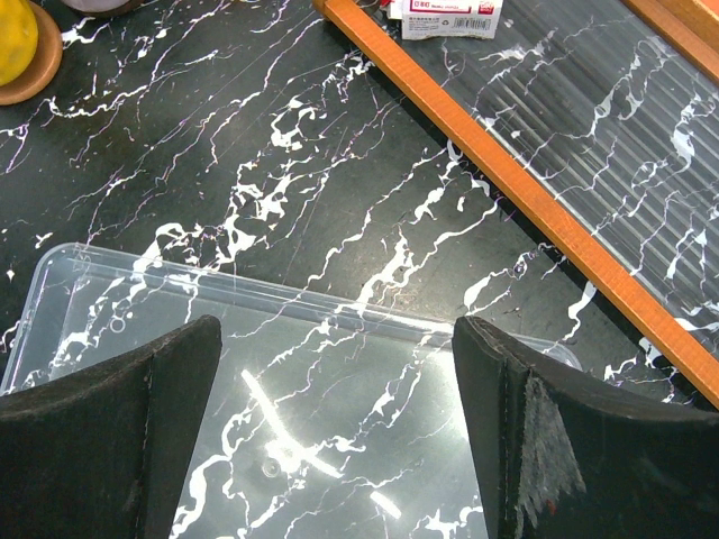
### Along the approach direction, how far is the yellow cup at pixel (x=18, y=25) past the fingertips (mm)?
258

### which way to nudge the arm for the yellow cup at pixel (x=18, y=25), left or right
left

